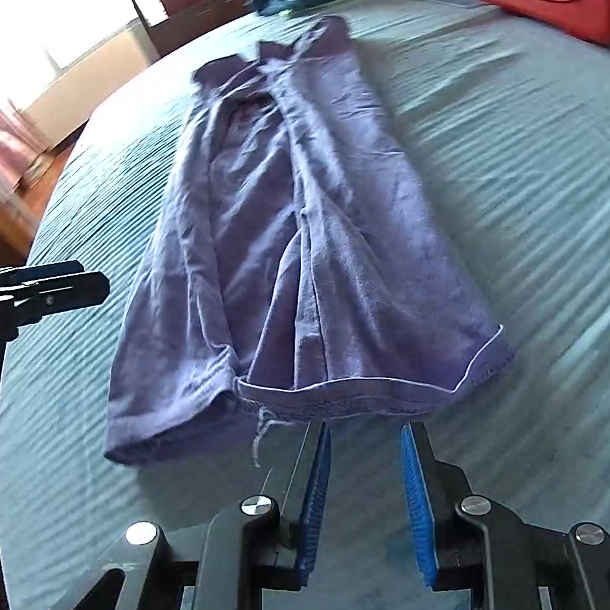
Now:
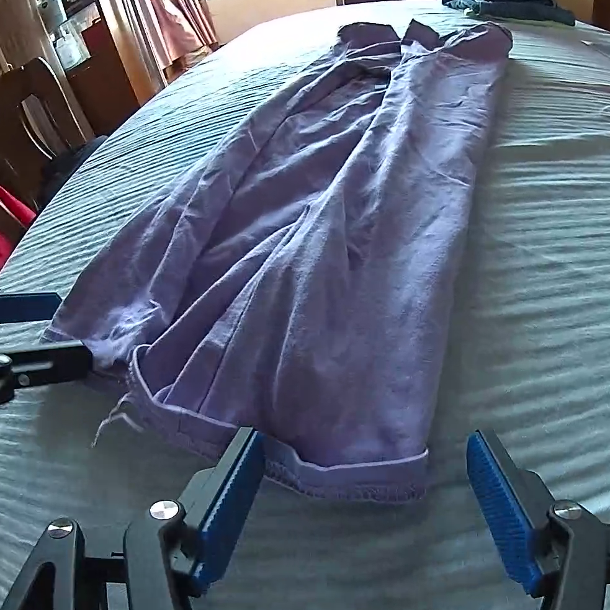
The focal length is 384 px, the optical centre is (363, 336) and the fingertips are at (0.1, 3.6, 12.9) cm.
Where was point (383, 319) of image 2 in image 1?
[414, 263]
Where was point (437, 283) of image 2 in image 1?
[433, 224]
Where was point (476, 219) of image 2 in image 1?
[422, 175]
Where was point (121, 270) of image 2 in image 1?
[149, 344]
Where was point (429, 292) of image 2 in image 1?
[432, 231]
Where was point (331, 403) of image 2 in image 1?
[424, 329]
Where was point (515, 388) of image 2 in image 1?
[518, 269]
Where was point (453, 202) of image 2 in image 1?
[403, 168]
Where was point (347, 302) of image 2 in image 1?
[384, 264]
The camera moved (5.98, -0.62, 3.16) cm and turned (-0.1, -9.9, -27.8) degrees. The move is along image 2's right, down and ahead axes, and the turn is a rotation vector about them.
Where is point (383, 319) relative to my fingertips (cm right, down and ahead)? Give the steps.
Same point in image 1: (414, 263)
Lens distortion: small
Corrected for the turn = (414, 263) rotated by (0.1, 9.9, 27.8) degrees = (511, 309)
Shift in x = 511 - 383 = 128 px
Pixels from centre = 511 - 363 = 148 px
Depth = (focal length · move right - pixels from centre · move ahead) / shift = (384 · 5.98 - 148 · 3.16) / 128 = (2296.32 - 467.68) / 128 = 1828.64 / 128 = 14.3 cm
Right of the camera = (x - centre x) · depth / focal length = (383 - 363) · 14.3 / 384 = 0.7 cm
Down from the camera = (y - centre y) · depth / focal length = (319 - 336) · 14.3 / 384 = -0.6 cm
Offset = (right, down, depth) - fingertips = (0.7, -0.6, 14.3) - (0.1, 3.6, 12.9) = (0.6, -4.2, 1.4) cm
Between the fingers? no
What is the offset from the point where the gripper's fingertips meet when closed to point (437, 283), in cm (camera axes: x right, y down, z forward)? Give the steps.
Same point in image 1: (433, 224)
Lens distortion: small
Corrected for the turn = (433, 224) rotated by (0.1, 9.9, 27.8) degrees = (550, 281)
Shift in x = 550 - 437 = 113 px
Pixels from centre = 550 - 363 = 187 px
Depth = (focal length · move right - pixels from centre · move ahead) / shift = (384 · 5.98 - 187 · 3.16) / 113 = (2296.32 - 590.92) / 113 = 1705.4 / 113 = 15.1 cm
Right of the camera = (x - centre x) · depth / focal length = (437 - 363) · 15.1 / 384 = 2.9 cm
Down from the camera = (y - centre y) · depth / focal length = (283 - 336) · 15.1 / 384 = -2.1 cm
Offset = (right, down, depth) - fingertips = (2.9, -2.1, 15.1) - (0.1, 3.6, 12.9) = (2.8, -5.7, 2.2) cm
Between the fingers? no
